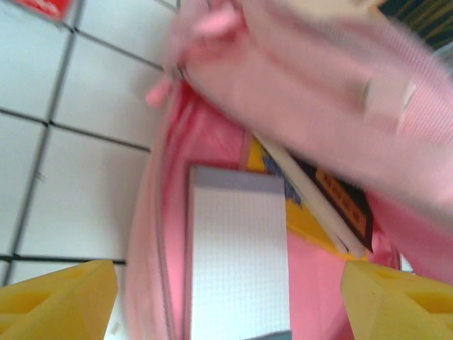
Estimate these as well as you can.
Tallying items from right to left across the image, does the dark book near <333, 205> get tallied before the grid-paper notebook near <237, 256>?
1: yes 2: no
1
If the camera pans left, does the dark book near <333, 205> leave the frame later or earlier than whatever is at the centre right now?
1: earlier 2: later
1
